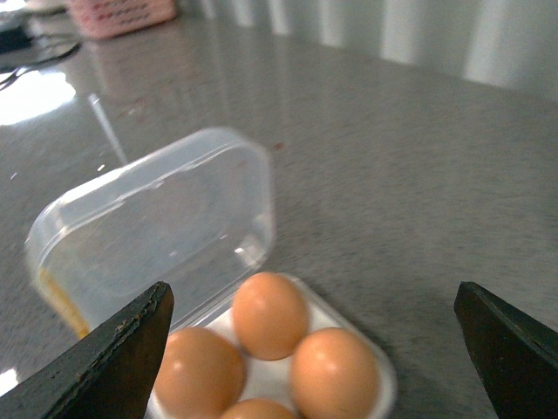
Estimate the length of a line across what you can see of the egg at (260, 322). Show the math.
Actual size ≈ 4.1 cm
Edge pixels: (239, 340), (300, 292)
Size in pixels = √((300 - 239)² + (340 - 292)²) = 78 px
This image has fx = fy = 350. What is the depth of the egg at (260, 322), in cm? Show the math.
Depth = focal length · actual size / size in pixels = 350 · 4.1 / 78 = 18.4 cm
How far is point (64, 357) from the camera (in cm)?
7.0
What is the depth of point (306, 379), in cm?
15.7
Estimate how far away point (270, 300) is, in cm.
18.3
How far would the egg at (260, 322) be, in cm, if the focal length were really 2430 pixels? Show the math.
Depth = focal length · actual size / size in pixels = 2430 · 4.1 / 78 = 127.7 cm
